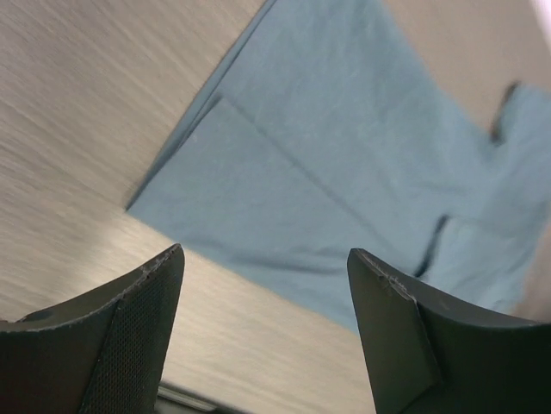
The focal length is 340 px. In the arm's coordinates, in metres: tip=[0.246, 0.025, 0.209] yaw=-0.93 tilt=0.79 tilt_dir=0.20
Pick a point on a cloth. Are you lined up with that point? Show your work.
Cloth: at (322, 146)
Going straight down, the gripper lands at: (187, 192)
Error right in the picture ≈ 0.152 m
Error up in the picture ≈ 0.045 m
Picture right, in the arm's axes = (cos(yaw), sin(yaw)) = (cos(-0.93), sin(-0.93)) = (0.598, -0.802)
Picture up, in the arm's axes = (-sin(yaw), cos(yaw)) = (0.802, 0.598)
Move = error right × picture right + error up × picture up = 0.152 × (0.598, -0.802) + 0.045 × (0.802, 0.598) = (0.127, -0.095) m
Goal = tip + move = (0.246, 0.025) + (0.127, -0.095) = (0.373, -0.070) m
Distance to move = √(0.127² + (-0.095)²) = 0.159 m
Lined up (within 0.02 m)? 0.159 ≥ 0.02, so no
